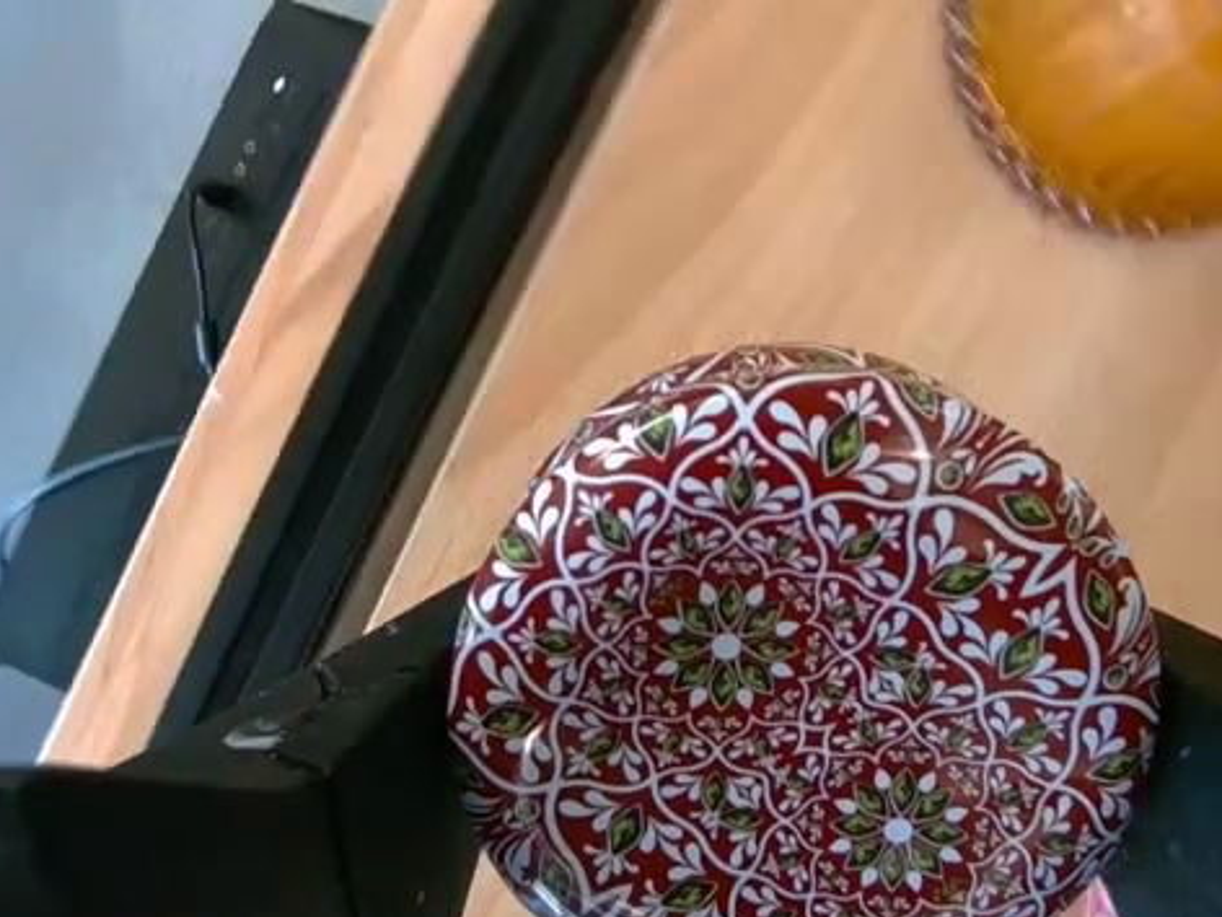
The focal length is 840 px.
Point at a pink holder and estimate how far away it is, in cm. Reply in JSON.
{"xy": [811, 635], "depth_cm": 7.3}
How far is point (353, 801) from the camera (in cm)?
6.3
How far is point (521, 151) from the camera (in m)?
0.128
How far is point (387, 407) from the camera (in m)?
0.134
